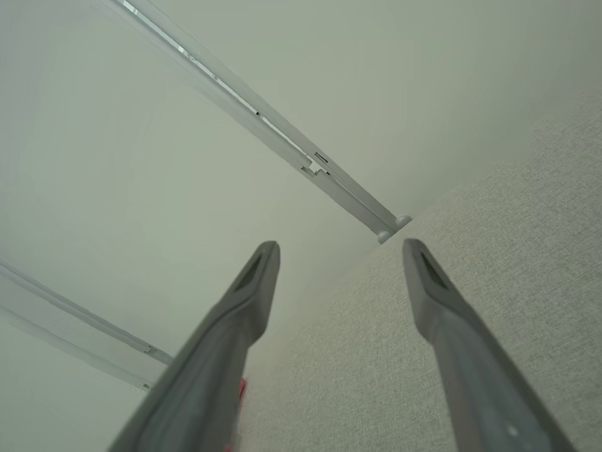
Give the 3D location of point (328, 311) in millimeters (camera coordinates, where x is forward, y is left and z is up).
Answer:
(467, -42, -130)

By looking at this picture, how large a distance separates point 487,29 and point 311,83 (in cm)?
33.9

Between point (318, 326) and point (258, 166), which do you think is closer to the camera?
point (318, 326)

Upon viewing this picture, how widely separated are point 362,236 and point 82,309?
3.547ft

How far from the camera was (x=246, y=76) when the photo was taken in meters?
0.657

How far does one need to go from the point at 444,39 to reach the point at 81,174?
942 mm

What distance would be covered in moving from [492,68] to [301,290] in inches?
28.97

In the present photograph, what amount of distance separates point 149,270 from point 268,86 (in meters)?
0.711

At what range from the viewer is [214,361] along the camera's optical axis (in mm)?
69

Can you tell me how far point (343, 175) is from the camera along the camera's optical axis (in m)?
0.729

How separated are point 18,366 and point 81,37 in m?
0.833

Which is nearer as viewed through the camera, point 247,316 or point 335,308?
point 247,316

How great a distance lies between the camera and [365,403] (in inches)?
11.06

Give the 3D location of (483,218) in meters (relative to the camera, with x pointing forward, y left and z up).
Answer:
(0.306, -0.191, 0.008)

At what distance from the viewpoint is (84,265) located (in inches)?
42.36

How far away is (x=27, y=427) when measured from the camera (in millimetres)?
778

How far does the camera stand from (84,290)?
1.146 meters

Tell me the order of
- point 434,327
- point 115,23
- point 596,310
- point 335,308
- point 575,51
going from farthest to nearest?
point 115,23, point 575,51, point 335,308, point 596,310, point 434,327

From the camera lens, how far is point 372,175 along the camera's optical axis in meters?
0.713

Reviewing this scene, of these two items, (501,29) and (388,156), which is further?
(388,156)

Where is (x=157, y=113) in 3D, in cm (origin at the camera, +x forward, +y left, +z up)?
(74.2, 33.2, 26.1)

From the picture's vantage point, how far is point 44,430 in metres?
0.794

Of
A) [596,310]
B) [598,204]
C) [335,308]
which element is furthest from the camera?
[335,308]
